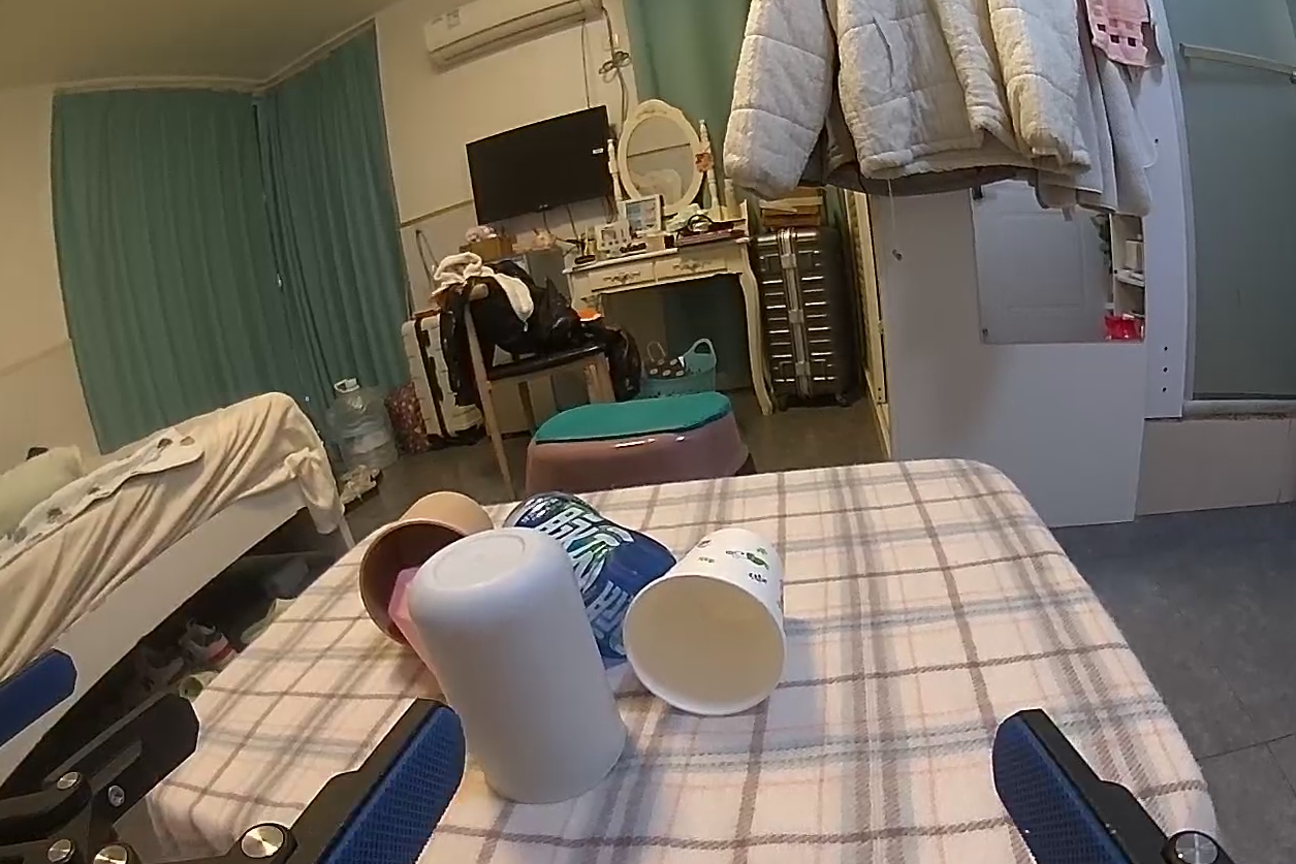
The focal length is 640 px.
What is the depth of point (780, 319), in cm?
238.2
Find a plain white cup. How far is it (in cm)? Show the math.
Position in the image: (706, 630)
Opposite edges: (625, 621), (783, 621)
Apparent size = 783 - 625 = 158 px
True size ~ 7.0 cm
Depth = focal length * true size / apparent size = 640 * 7.0 / 158 = 28.4 cm
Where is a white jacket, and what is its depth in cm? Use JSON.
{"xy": [936, 33], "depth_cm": 82.9}
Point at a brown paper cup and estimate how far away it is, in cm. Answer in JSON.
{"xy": [442, 517], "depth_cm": 35.2}
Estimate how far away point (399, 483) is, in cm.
249.1
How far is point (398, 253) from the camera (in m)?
2.91
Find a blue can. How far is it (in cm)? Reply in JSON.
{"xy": [614, 560], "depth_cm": 31.2}
